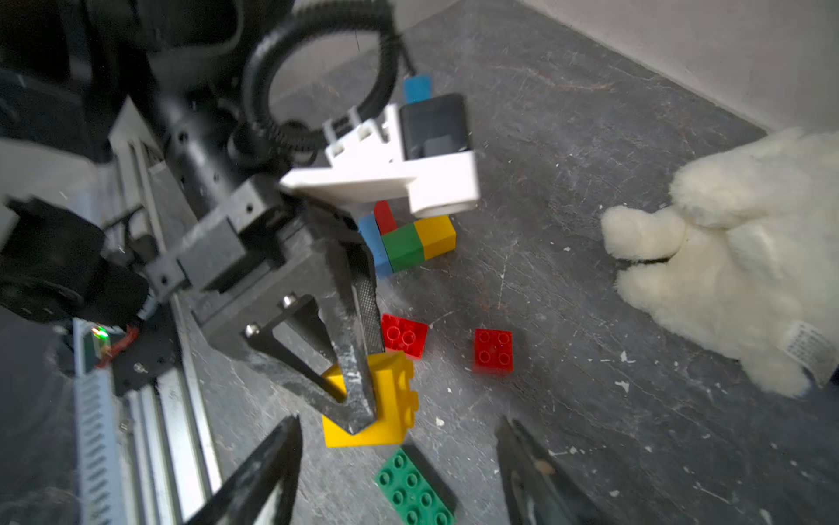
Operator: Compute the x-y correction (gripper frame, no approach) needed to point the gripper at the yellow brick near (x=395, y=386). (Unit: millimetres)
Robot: It's 5 millimetres to the left and 21 millimetres down in the gripper's frame.
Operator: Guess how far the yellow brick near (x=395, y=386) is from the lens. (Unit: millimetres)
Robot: It's about 137 millimetres away.
